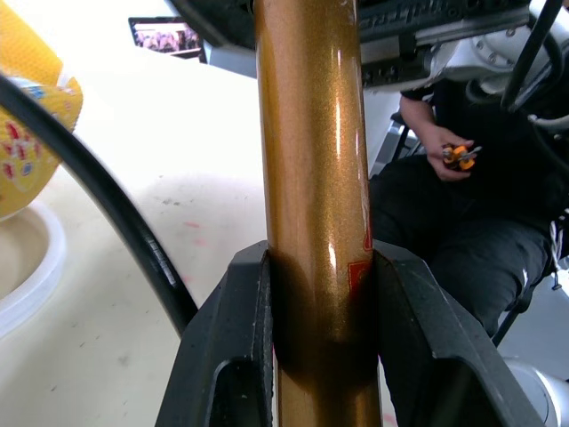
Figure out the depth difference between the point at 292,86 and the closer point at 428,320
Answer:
2.4 centimeters
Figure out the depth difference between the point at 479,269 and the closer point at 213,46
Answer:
57.3 centimeters
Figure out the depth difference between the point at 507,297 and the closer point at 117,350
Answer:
52.1 centimeters
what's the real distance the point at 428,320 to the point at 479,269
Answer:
71.9 centimeters
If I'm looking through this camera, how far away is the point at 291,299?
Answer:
8.1 centimeters
